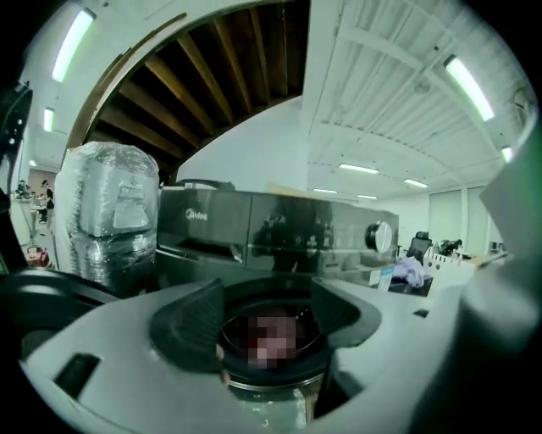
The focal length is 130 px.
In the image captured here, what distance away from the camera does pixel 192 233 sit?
215 millimetres

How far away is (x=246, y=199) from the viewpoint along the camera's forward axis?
0.216 m

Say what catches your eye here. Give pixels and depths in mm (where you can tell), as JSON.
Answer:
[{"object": "crumpled lilac cloth", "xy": [410, 272]}, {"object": "dark grey front-loading washing machine", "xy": [279, 233], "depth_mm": 216}, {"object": "round silver knob", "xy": [384, 238], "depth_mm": 222}, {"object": "staircase", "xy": [219, 77]}]

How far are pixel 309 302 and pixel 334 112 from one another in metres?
2.743

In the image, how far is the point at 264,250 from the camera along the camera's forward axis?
0.703 feet

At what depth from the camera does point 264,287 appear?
0.729 feet

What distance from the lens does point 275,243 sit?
0.215 m

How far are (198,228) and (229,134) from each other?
1.731m

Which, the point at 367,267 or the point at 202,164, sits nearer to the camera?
the point at 367,267

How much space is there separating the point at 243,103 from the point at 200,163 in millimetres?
943

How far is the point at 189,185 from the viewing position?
98.9 centimetres

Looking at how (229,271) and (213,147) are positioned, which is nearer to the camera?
(229,271)

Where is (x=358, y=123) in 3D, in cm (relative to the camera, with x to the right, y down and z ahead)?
(171.6, -180.8, 185.3)

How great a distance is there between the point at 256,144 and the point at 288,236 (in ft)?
5.201

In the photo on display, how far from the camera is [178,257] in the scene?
0.704 ft

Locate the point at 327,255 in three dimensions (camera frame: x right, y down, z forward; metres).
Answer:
(0.106, 0.073, 0.220)

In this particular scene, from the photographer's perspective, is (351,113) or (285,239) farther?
(351,113)

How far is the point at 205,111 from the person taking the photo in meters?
1.137
